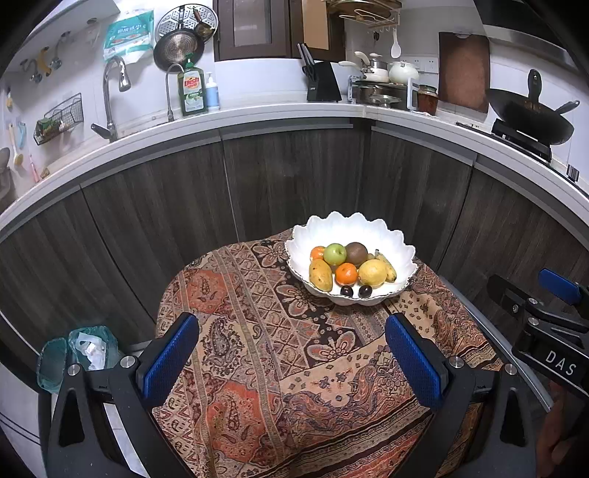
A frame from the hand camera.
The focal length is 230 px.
The dish soap bottle is where the green apple has to end up. Which way does it move, left or right?
left
Does moving the lemon to where the dish soap bottle is mean moving it farther from the camera or closer to the camera?
farther
When the mango is the comparison point, does the knife block at (324, 86) sit farther from the camera or closer to it?
farther
Pick the lemon as your reference: is the dish soap bottle to the left or to the right in the frame?
left
Picture-wise, does getting the white scalloped bowl at (399, 254) to the dish soap bottle require moving it down or up?
up
Does the green apple measure over 0.9 inches across? (Y/N)
Y
